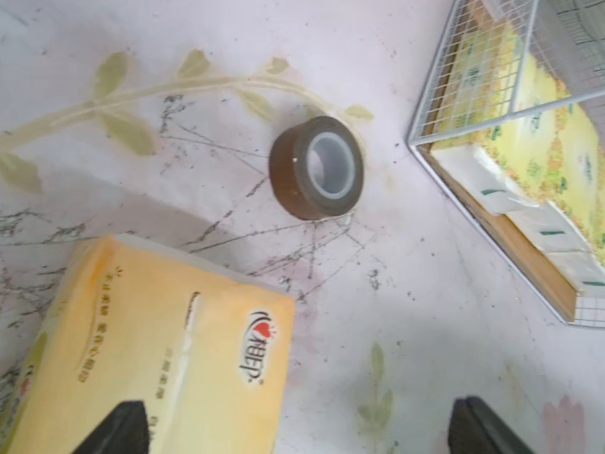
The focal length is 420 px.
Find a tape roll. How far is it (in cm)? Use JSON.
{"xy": [317, 166], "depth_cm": 24.5}
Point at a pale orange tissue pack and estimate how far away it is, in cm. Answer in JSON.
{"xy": [164, 331], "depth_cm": 15.9}
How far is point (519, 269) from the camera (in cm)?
41.4
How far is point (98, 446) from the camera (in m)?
0.078
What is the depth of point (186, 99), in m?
0.227
